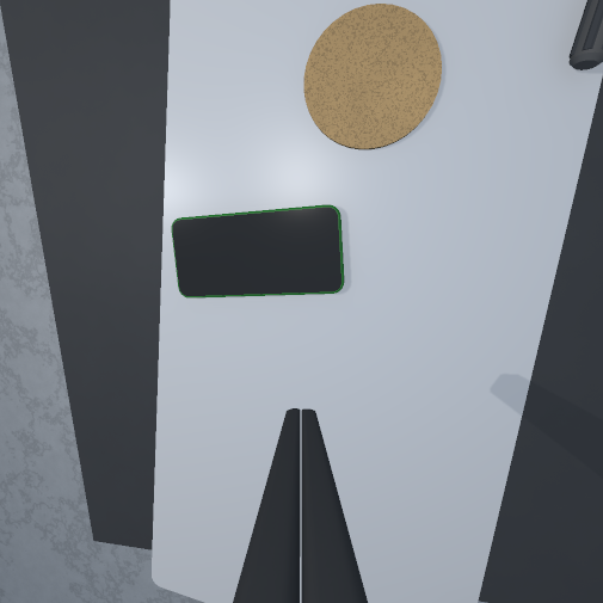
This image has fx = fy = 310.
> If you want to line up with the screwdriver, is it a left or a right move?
Right.
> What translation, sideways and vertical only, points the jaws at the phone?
Left 35 mm, then up 2 mm.
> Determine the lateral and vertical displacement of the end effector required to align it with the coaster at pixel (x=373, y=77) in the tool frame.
Right 52 mm, then up 129 mm.
